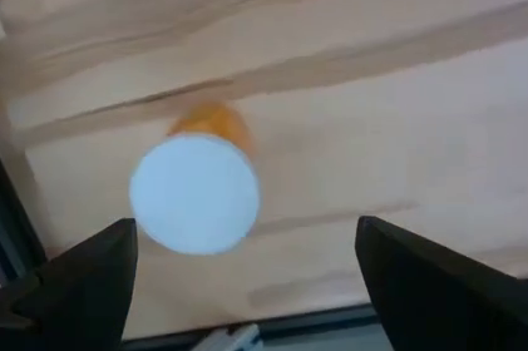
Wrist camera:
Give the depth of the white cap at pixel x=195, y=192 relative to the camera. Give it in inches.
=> 5.6 inches.
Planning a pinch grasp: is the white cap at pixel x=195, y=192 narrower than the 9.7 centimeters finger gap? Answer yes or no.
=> Yes.
